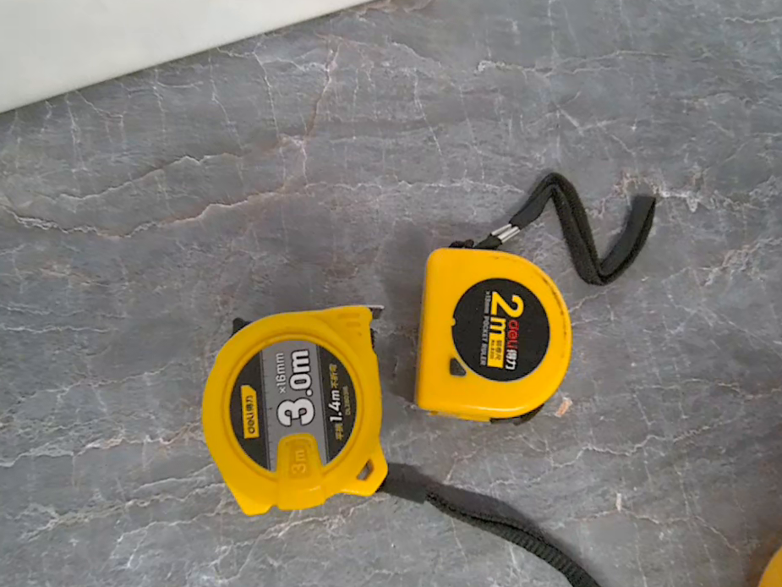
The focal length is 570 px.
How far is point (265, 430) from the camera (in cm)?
17.8
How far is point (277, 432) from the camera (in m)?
0.178
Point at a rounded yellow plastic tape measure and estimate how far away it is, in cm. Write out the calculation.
Position in the image: (294, 384)
Edges: (202, 421), (381, 402)
Apparent size = sqrt((381 - 202)^2 + (421 - 402)^2) = 180 px
Actual size: about 5.7 cm
Depth = focal length * actual size / apparent size = 570 * 5.7 / 180 = 18.1 cm
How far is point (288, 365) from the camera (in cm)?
18.3
